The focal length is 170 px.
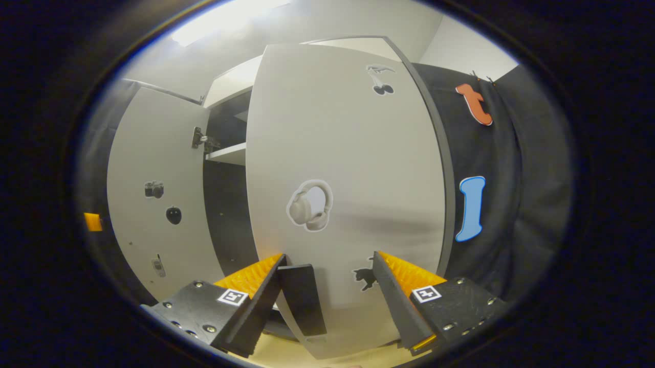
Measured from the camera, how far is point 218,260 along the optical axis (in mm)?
305

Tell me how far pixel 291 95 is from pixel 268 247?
18.0 centimetres

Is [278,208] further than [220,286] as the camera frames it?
Yes

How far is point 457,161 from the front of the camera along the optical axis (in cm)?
45.8

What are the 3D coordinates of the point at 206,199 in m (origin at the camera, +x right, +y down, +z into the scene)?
(-0.292, 0.032, 0.316)

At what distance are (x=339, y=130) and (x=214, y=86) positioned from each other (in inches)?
17.83

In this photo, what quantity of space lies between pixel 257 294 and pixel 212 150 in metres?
0.405

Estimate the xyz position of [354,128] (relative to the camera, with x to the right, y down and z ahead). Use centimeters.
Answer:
(2.5, -6.6, 15.2)

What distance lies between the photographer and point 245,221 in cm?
45.6

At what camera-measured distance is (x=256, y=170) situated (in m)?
0.145

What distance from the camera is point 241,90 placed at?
27.3 centimetres

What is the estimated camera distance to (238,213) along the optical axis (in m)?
0.429

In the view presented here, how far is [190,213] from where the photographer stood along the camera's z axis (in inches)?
10.01

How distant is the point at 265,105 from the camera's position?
0.485 feet

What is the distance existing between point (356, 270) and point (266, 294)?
0.093m

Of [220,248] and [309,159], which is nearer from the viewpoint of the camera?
[309,159]

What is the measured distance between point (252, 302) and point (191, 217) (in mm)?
311

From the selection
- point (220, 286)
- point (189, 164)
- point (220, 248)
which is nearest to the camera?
point (220, 286)

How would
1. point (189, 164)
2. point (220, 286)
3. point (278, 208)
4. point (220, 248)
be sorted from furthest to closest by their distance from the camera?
1. point (220, 248)
2. point (189, 164)
3. point (278, 208)
4. point (220, 286)

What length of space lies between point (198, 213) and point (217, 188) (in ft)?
0.329

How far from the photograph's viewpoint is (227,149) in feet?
1.037

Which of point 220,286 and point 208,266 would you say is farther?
point 208,266

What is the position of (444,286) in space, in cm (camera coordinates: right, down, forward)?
(7.3, 7.1, 6.6)
